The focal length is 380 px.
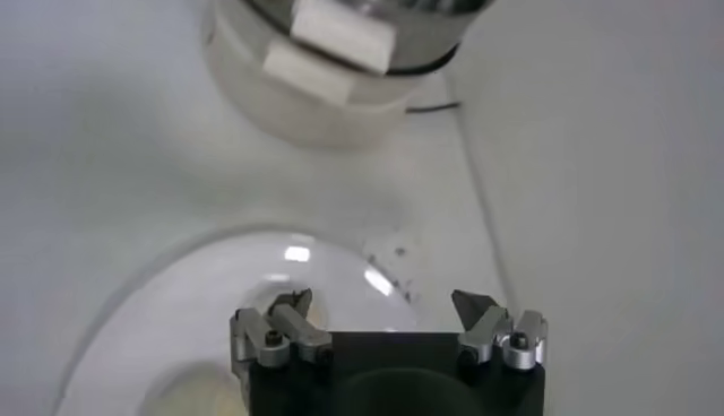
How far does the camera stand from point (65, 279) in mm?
306

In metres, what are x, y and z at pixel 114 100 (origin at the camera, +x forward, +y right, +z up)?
(0.391, -0.265, 0.118)

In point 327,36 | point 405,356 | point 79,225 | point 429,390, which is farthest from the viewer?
point 79,225

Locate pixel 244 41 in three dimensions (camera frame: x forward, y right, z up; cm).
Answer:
(37.1, -12.1, 17.0)

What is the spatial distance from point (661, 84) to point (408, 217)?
0.977ft

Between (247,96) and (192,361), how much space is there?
11.06 inches

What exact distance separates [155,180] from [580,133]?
47.4 centimetres

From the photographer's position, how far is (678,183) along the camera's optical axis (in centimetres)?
35.4

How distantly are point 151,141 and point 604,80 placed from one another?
504 millimetres

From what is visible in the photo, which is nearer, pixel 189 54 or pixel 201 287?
pixel 201 287

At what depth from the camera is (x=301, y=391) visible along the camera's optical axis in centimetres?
13.3

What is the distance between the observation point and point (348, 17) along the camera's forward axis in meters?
0.289

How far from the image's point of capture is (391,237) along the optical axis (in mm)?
449

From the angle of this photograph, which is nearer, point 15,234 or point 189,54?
point 15,234

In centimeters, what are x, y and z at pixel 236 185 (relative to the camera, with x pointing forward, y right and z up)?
(40.2, -13.9, 2.8)

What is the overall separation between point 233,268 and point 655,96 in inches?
17.87

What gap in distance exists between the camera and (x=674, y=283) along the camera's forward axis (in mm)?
343

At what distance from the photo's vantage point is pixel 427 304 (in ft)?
1.403

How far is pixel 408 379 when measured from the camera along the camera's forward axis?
0.450 ft

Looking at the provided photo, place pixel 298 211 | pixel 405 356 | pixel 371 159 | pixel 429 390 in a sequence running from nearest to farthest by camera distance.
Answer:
pixel 429 390, pixel 405 356, pixel 298 211, pixel 371 159

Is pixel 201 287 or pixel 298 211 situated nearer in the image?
pixel 201 287

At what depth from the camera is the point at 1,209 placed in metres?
0.310

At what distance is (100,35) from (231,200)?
0.247 m
